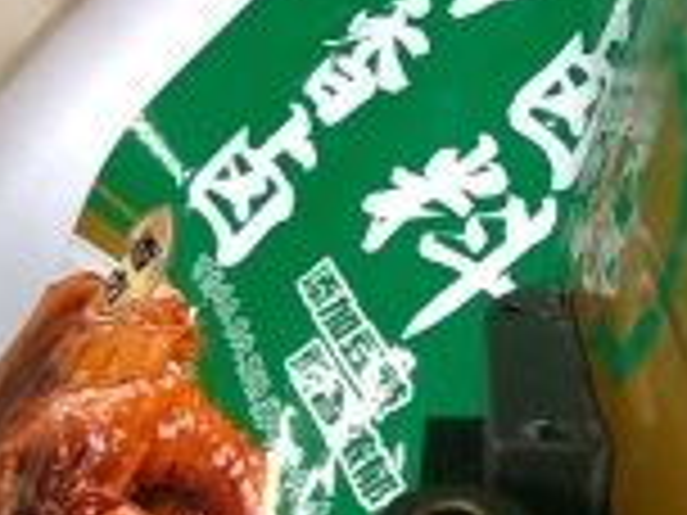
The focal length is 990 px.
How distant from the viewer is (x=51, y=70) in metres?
0.281

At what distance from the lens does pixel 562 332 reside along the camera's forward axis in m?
0.096

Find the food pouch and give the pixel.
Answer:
[418,201]

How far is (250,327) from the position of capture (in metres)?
0.160

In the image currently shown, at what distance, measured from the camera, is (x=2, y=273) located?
0.800 feet

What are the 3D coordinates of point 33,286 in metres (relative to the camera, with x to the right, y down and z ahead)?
(-0.069, 0.007, 0.234)

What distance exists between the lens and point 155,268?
180 mm

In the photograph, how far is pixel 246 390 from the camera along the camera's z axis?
6.17 inches

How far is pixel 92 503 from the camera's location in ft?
0.541

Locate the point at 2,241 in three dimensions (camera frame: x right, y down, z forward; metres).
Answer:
(-0.081, -0.004, 0.251)

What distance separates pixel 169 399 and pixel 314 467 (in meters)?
0.035

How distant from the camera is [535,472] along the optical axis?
0.249ft
